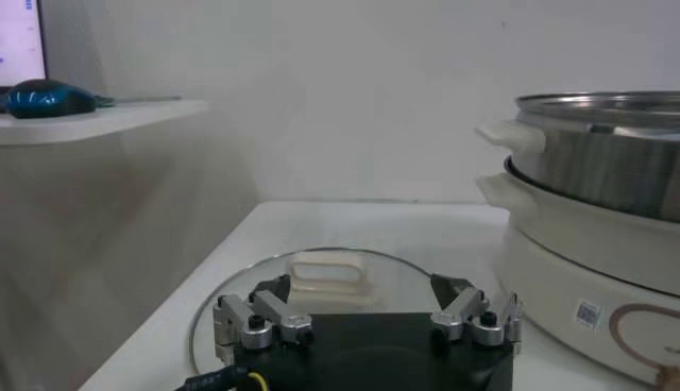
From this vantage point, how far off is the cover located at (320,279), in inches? 14.6
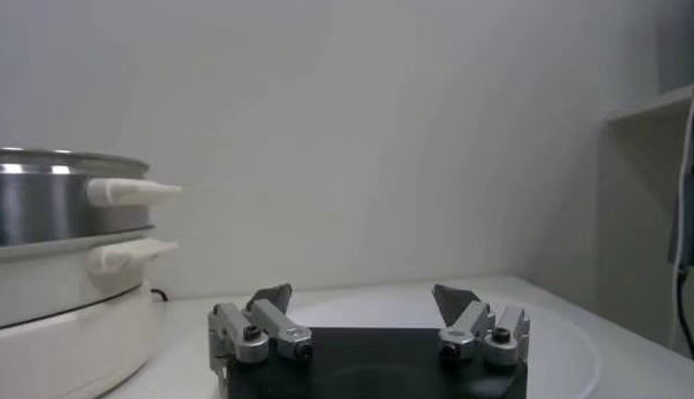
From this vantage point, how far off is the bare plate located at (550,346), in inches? 13.1
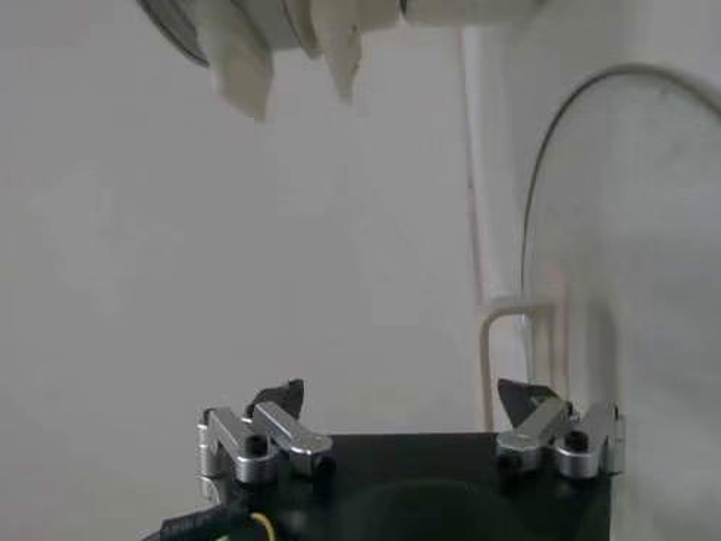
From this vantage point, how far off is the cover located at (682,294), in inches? 7.2
